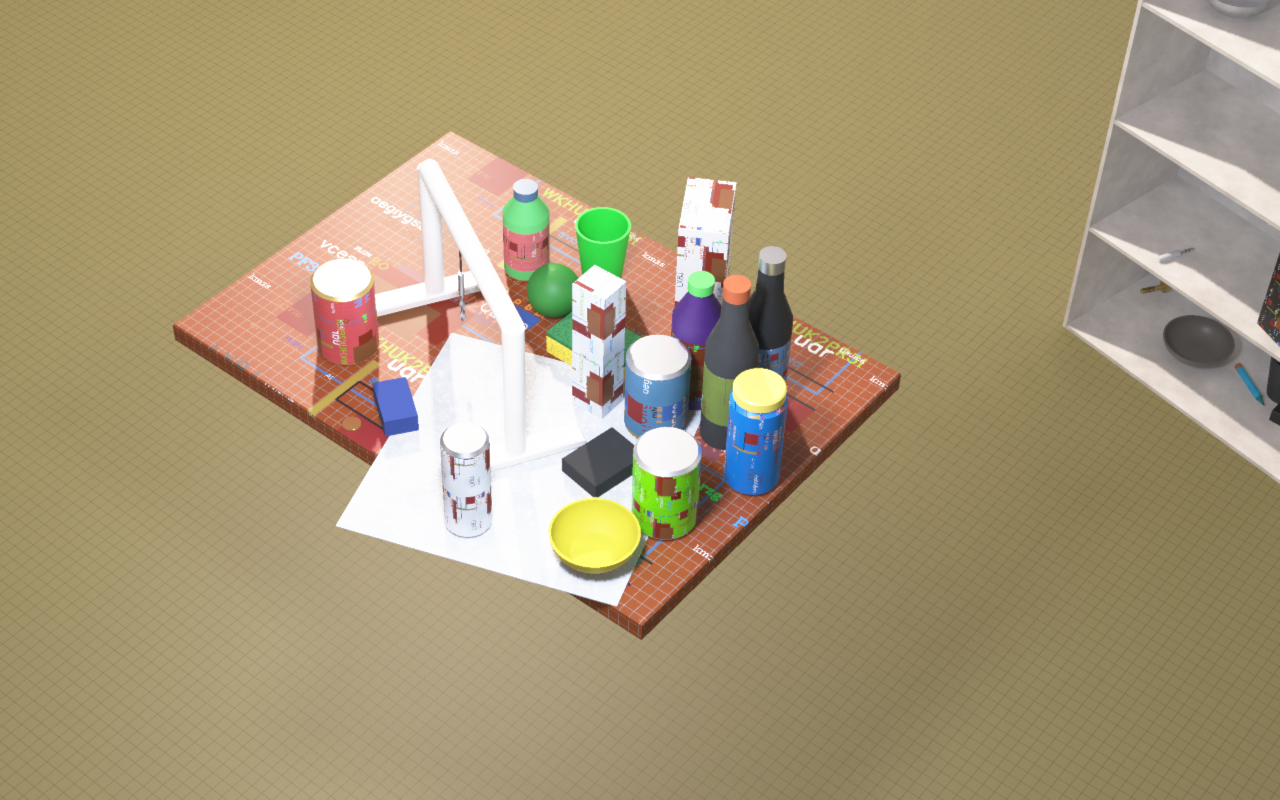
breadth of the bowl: 0.10 m
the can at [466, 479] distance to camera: 2.23 m
